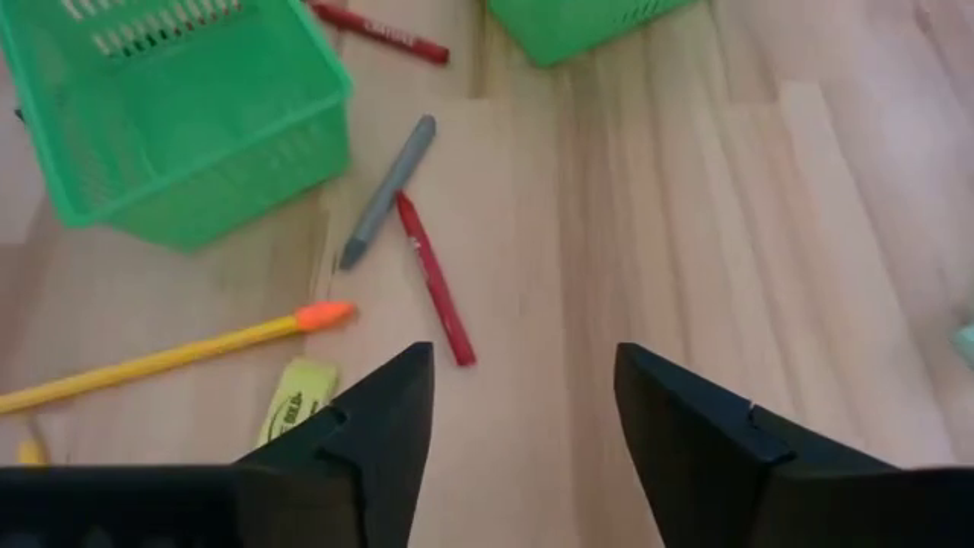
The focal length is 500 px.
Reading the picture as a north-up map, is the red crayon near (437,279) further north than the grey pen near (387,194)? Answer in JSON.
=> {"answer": "no"}
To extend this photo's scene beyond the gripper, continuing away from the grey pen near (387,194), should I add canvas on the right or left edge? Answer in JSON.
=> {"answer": "right"}
